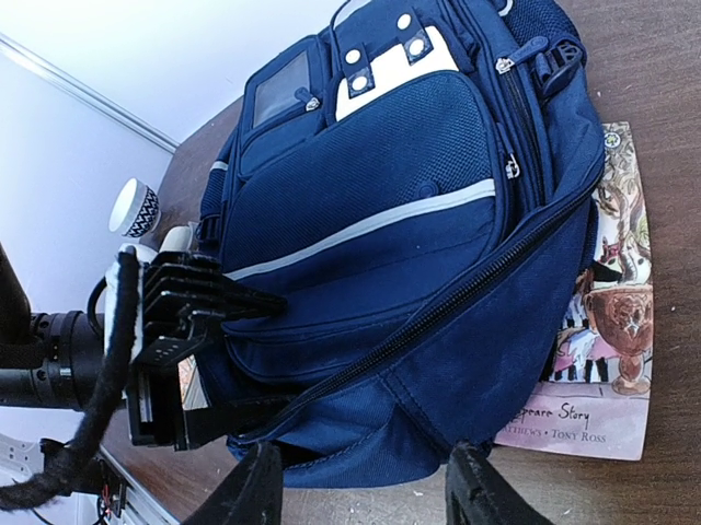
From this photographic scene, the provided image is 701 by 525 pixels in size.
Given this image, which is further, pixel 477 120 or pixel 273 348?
pixel 273 348

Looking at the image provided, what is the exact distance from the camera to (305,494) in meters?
0.237

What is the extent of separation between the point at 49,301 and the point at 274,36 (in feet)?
2.292

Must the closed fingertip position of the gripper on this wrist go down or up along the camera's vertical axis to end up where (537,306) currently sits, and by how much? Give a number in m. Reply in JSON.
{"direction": "up", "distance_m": 0.034}

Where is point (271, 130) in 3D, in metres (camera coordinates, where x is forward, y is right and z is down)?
(0.343, -0.083, -0.126)

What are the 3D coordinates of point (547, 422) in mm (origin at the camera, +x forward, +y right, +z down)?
(158, 96, 82)

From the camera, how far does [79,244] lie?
670 mm

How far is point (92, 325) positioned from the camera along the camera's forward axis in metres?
0.165

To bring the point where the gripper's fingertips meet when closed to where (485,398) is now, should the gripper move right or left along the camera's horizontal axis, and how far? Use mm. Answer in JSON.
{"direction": "right", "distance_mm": 58}

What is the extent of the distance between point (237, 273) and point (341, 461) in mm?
185

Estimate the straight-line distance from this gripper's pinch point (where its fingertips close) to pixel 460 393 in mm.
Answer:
75

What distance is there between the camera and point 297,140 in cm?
31.5

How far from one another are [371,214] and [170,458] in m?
0.378

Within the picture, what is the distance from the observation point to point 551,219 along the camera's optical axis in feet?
0.458

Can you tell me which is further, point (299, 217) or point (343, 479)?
point (299, 217)

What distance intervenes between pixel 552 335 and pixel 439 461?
8.1 centimetres

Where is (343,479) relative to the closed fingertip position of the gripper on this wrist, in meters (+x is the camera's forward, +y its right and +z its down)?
(0.066, -0.008, 0.052)

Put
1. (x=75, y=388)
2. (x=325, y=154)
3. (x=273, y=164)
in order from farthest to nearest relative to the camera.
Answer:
(x=273, y=164), (x=325, y=154), (x=75, y=388)

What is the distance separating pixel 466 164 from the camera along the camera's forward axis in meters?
0.187

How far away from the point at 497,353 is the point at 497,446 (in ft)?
0.222

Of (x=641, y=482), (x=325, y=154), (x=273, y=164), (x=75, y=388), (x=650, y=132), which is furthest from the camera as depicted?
(x=273, y=164)

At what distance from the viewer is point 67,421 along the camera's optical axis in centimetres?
57.5

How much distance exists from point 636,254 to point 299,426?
0.198 m

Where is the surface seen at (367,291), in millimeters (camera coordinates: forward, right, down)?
(205, 6, 18)

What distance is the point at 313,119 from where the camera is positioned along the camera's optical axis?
0.310 meters

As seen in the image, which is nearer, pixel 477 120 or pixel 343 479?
pixel 343 479

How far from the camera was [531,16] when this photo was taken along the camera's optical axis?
201 millimetres
